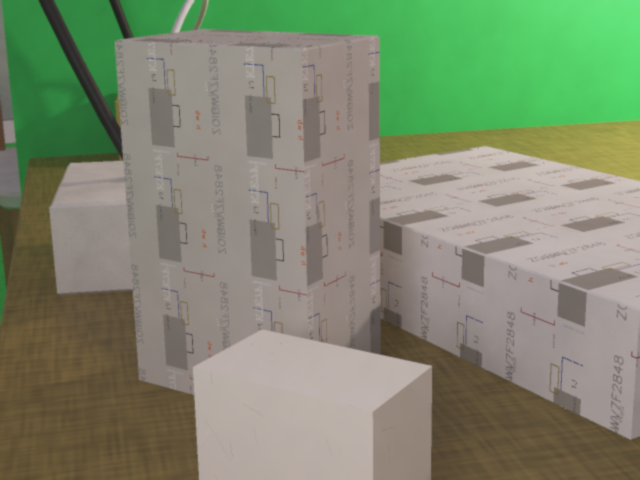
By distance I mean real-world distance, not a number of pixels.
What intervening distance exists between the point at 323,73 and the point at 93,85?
0.28 m

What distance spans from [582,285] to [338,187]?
11.1 cm

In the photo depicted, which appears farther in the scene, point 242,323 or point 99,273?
point 99,273

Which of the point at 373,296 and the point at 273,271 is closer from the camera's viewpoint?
the point at 273,271

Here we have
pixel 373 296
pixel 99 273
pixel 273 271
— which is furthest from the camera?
pixel 99 273

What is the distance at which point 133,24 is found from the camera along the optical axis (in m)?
1.01

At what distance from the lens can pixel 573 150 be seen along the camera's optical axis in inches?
39.48

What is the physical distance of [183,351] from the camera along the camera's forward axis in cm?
47.6

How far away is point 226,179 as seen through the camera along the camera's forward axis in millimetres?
437

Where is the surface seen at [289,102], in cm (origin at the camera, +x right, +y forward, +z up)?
(-1.2, 41.0, 5.4)

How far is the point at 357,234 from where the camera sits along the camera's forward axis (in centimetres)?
45.6

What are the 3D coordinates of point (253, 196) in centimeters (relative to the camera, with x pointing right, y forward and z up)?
(-2.7, 43.1, 1.8)

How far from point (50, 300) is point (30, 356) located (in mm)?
86

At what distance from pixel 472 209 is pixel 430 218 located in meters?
0.03

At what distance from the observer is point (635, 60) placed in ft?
3.73

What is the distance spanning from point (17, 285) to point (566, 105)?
69.0 centimetres

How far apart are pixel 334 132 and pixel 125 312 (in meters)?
0.21

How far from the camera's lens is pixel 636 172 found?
35.67 inches

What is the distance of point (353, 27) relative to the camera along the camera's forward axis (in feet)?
3.46

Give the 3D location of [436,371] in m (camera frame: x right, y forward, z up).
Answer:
(0.056, 0.501, -0.063)

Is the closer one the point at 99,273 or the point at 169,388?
the point at 169,388

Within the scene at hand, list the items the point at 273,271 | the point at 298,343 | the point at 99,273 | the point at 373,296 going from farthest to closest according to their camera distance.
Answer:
the point at 99,273 → the point at 373,296 → the point at 273,271 → the point at 298,343

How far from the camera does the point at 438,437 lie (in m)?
0.43
